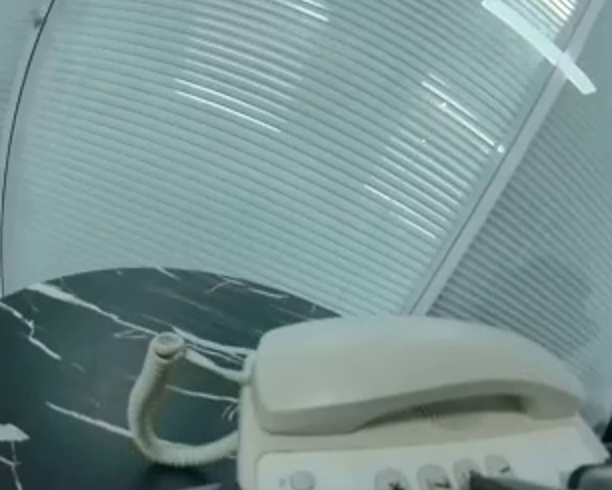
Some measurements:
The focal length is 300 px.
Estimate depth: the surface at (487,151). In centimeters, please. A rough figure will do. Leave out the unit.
59
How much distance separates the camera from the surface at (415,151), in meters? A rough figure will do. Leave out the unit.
0.61
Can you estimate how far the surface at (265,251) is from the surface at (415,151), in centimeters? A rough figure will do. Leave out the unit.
37
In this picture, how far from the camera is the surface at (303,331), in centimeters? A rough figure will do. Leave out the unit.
11
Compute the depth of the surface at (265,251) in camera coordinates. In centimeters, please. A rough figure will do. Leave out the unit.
66
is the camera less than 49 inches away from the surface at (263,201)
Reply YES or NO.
YES
